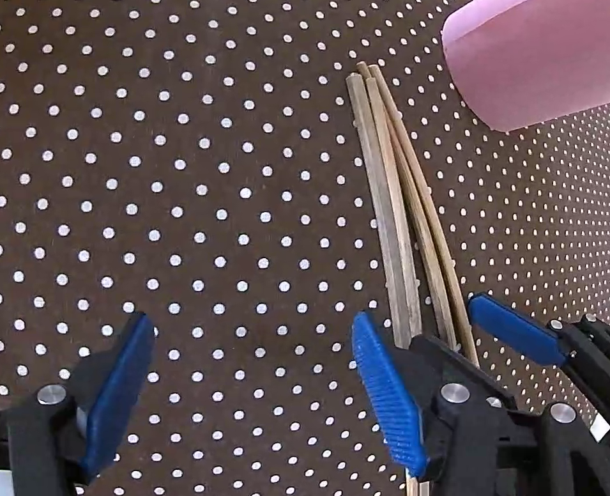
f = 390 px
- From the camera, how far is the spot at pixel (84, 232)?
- About 12.5 centimeters.
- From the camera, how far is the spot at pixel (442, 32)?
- About 19.4 centimeters.
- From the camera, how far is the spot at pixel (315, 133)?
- About 16.2 centimeters.
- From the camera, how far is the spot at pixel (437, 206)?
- About 18.6 centimeters.
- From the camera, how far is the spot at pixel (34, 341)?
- About 11.7 centimeters.
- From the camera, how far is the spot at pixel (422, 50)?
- About 18.7 centimeters.
